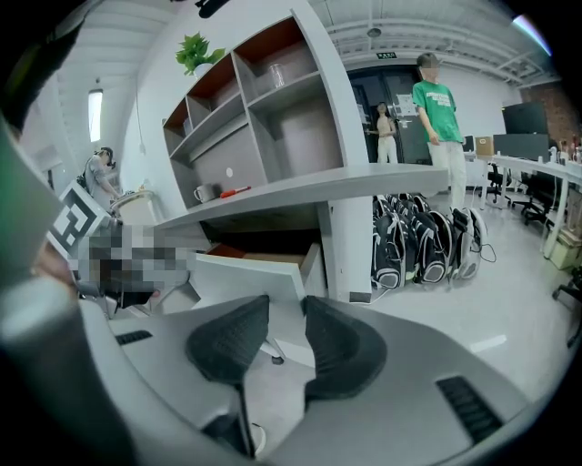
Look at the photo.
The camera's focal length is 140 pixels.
From this vantage point, how far off is point [328, 351]? Answer in a sentence.
Point [328, 351] lies at roughly 73 mm from the camera.
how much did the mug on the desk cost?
can't tell from a photo
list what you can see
shelf unit, desk, open drawer, mug, glass, plant, backpacks, people, office chairs, gripper
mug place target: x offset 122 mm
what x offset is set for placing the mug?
122 mm
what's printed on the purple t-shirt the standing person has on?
shirt is green, not purple; white print
